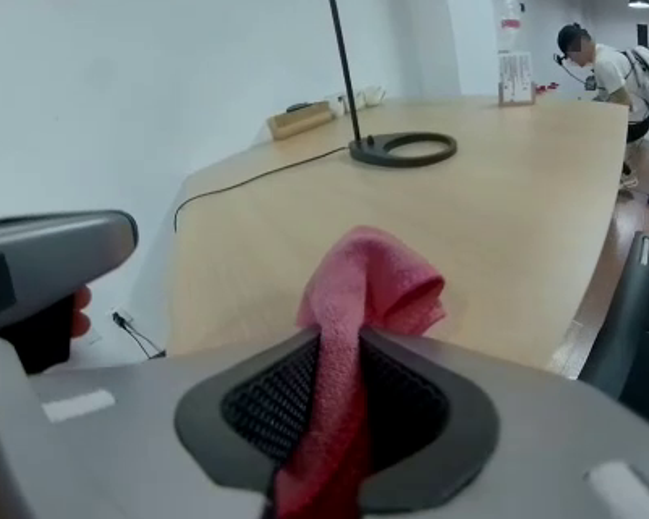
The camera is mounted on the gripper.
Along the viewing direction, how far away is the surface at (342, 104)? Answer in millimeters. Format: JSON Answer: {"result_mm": 868}
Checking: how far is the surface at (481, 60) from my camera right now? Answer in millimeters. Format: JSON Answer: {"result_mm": 879}
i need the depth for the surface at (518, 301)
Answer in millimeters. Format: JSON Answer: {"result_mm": 141}
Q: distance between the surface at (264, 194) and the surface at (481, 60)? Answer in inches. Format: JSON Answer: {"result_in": 56}
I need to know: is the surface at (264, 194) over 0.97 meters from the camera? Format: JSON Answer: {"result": false}
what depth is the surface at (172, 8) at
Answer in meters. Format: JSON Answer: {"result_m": 0.50}
